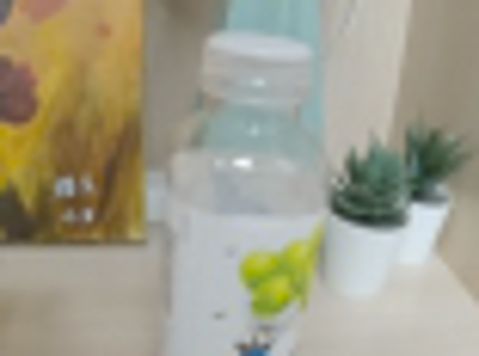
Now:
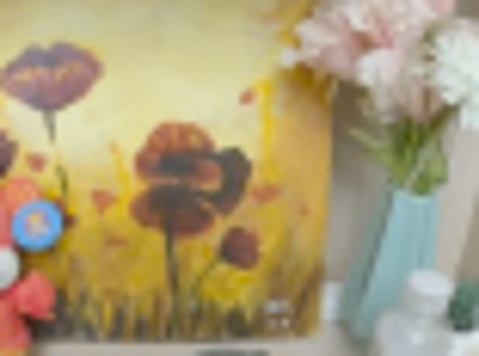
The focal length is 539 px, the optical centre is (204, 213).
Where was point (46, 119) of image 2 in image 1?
out of view
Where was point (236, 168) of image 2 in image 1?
out of view
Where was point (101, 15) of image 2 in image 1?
out of view
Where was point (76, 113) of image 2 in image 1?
out of view
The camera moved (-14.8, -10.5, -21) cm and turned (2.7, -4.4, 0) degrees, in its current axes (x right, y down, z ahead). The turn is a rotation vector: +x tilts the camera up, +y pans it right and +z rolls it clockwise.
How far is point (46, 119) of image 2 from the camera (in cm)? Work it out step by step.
In image 1: out of view, so can't triangulate
Depth ≈ 53.5 cm
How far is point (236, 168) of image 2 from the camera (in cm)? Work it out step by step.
In image 1: out of view, so can't triangulate
Depth ≈ 55.6 cm
